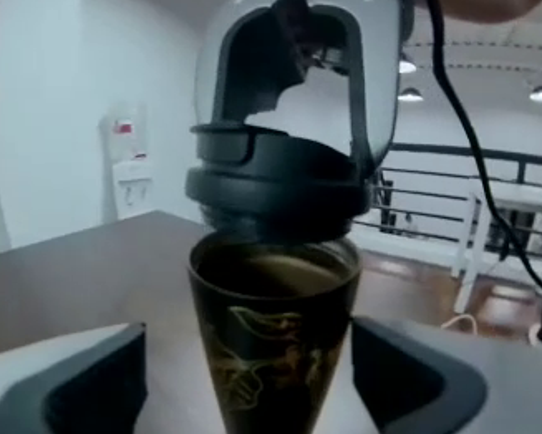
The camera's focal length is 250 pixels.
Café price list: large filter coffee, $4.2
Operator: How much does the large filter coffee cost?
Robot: $4.2
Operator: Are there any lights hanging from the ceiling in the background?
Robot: Yes, a few lights hang from the ceiling.
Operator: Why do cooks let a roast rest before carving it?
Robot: Resting lets the juices settle in the meat so less runs out when it is cut.
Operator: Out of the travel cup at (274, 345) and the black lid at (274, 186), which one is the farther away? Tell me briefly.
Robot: The farther one is the travel cup.
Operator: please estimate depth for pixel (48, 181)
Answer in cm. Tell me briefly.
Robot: Depth: 107.7 cm.
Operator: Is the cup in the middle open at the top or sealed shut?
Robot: open at the top
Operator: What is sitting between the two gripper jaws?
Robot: a dark cup with a gold design
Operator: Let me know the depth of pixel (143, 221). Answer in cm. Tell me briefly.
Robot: Looks like 63.4 cm.
